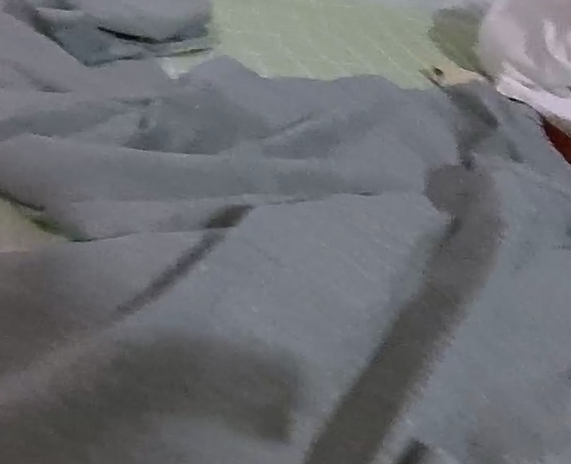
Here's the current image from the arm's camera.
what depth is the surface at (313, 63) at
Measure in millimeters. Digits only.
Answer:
497
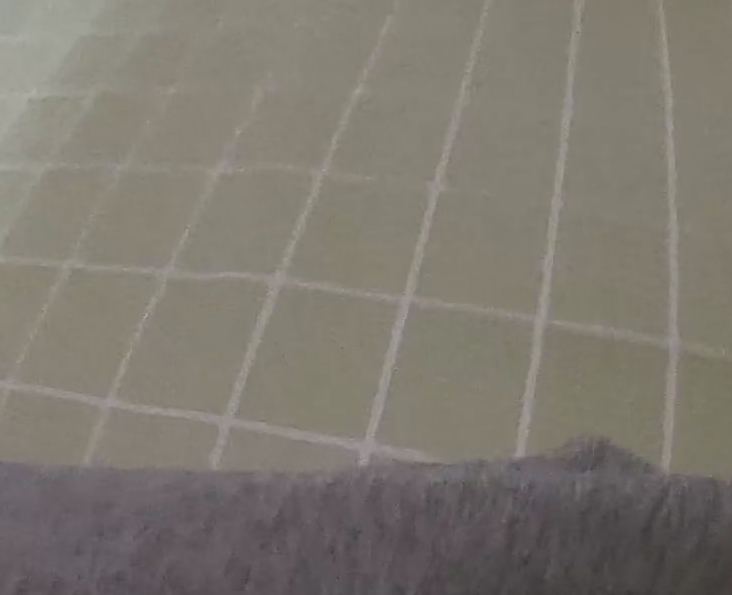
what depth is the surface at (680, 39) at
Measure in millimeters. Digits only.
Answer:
281
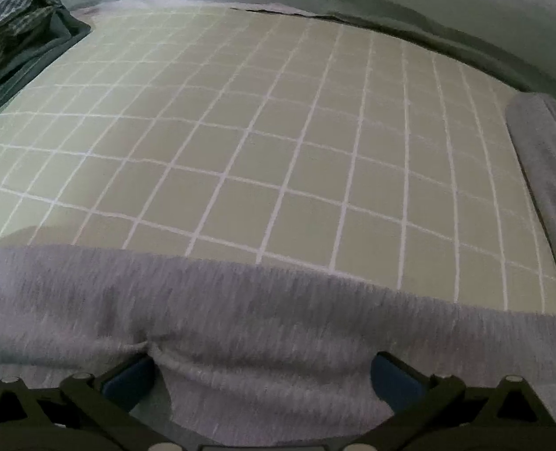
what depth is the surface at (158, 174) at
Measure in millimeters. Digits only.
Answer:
203
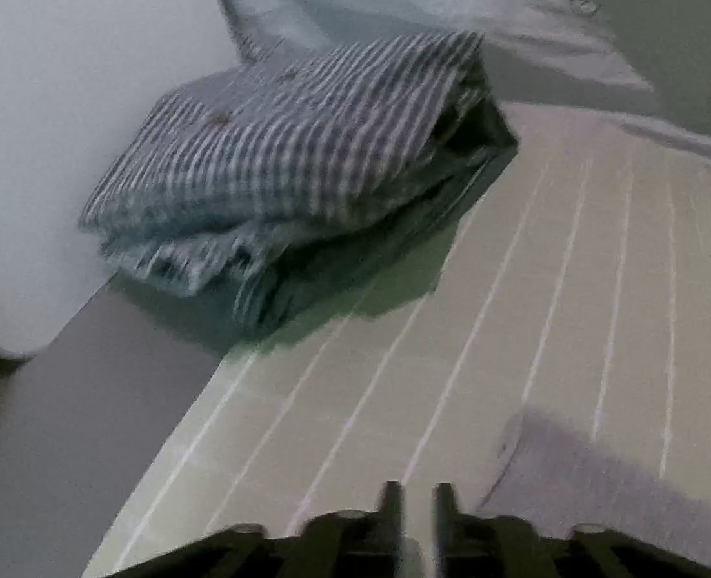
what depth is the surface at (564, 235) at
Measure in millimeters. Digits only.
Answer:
316
